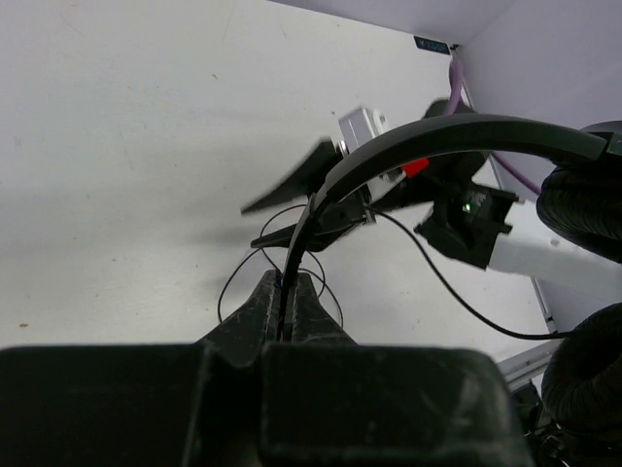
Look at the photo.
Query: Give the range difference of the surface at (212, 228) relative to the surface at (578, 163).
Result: Approximately 0.391 metres.
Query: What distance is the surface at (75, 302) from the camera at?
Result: Estimated at 0.410 metres.
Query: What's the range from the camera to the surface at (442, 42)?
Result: About 0.884 metres from the camera.
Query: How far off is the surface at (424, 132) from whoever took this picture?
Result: Roughly 0.106 metres.
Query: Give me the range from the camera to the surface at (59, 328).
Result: Somewhere near 0.397 metres.
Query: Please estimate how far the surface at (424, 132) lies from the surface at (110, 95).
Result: Around 0.502 metres.
